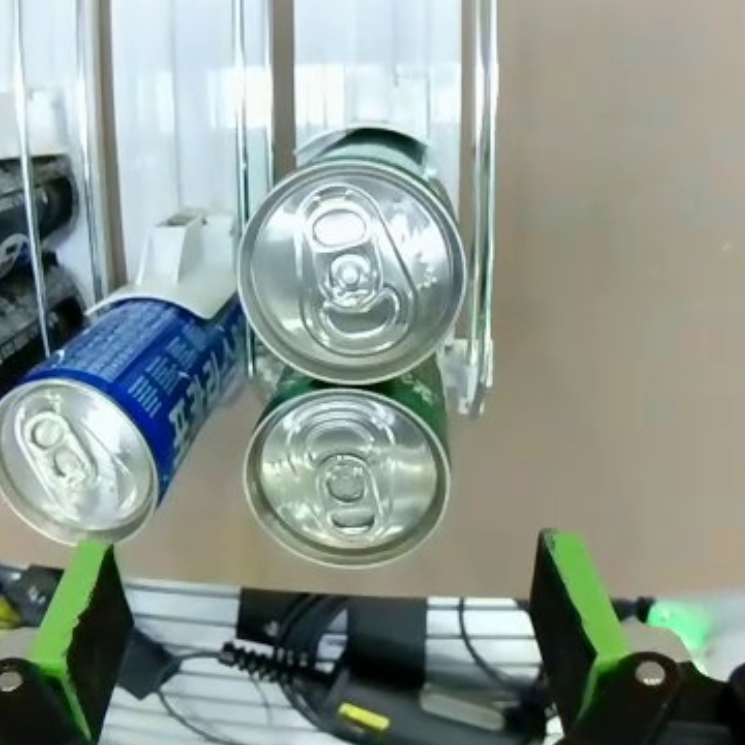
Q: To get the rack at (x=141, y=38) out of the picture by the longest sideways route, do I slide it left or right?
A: right
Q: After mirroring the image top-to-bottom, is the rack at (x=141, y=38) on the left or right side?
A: left
